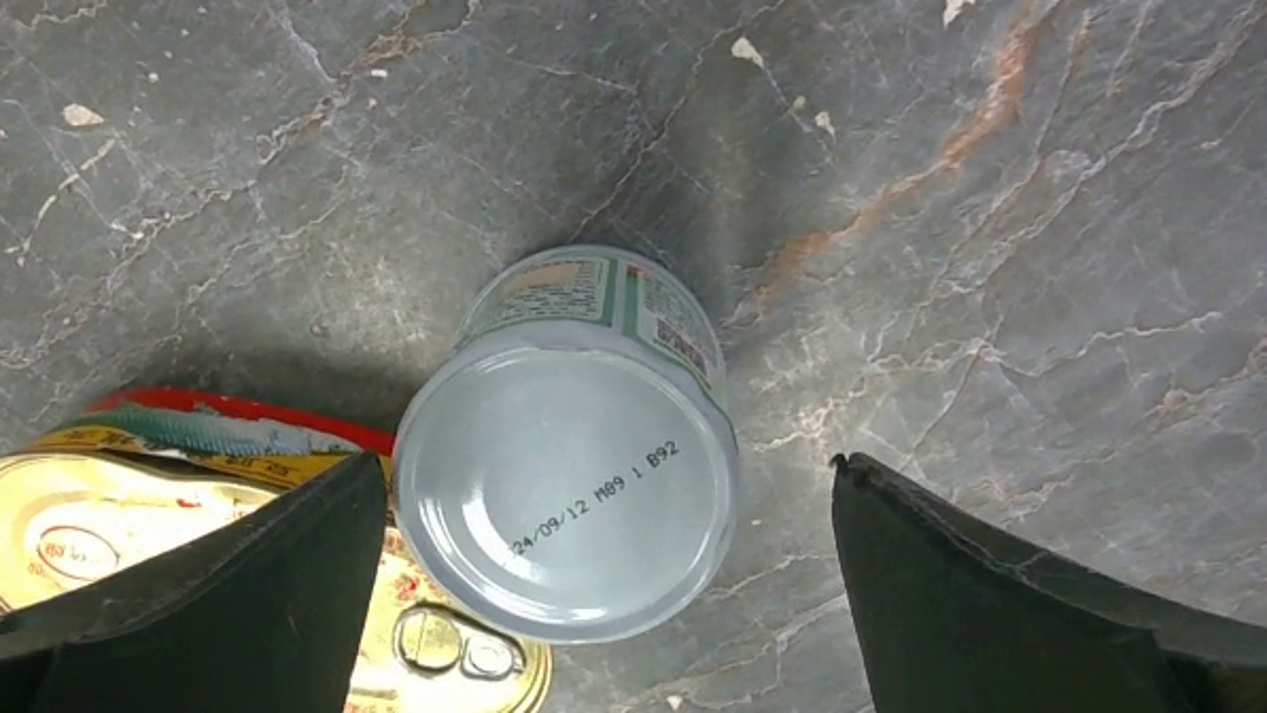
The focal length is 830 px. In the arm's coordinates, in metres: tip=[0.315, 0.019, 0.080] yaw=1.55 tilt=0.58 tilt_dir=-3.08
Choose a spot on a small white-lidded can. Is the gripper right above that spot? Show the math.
Small white-lidded can: at (565, 457)
Going straight down, the gripper lands at: (605, 481)
Gap right in the picture: about -0.007 m
Gap up in the picture: about 0.005 m
Picture right, in the arm's axes = (cos(yaw), sin(yaw)) = (cos(1.55), sin(1.55)) = (0.021, 1.000)
Picture up, in the arm's axes = (-sin(yaw), cos(yaw)) = (-1.000, 0.021)
Move = gap right * picture right + gap up * picture up = -0.007 * (0.021, 1.000) + 0.005 * (-1.000, 0.021) = (-0.005, -0.007) m
Target = tip + move = (0.315, 0.019) + (-0.005, -0.007) = (0.310, 0.012) m
Length of the move = sqrt((-0.005)^2 + (-0.007)^2) = 0.009 m
Lined up (within 0.02 m)? 0.009 < 0.02, so yes
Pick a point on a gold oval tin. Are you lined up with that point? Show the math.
Gold oval tin: at (51, 516)
Going straight down, the gripper lands at: (605, 481)
Gap right in the picture: about -0.132 m
Gap up in the picture: about -0.025 m
Picture right, in the arm's axes = (cos(yaw), sin(yaw)) = (cos(1.55), sin(1.55)) = (0.021, 1.000)
Picture up, in the arm's axes = (-sin(yaw), cos(yaw)) = (-1.000, 0.021)
Move = gap right * picture right + gap up * picture up = -0.132 * (0.021, 1.000) + (-0.025) * (-1.000, 0.021) = (0.022, -0.133) m
Target = tip + move = (0.315, 0.019) + (0.022, -0.133) = (0.337, -0.114) m
Length of the move = sqrt(0.022^2 + (-0.133)^2) = 0.135 m
Lined up (within 0.02 m)? 0.135 >= 0.02, so no
